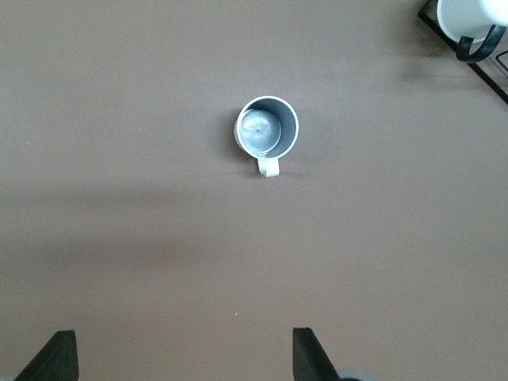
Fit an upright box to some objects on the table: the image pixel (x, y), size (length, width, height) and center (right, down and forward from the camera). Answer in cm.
1. white mug: [267, 127]; [10.1, 8.2, 6.2]; [1.3, -8.2, 54.7] cm

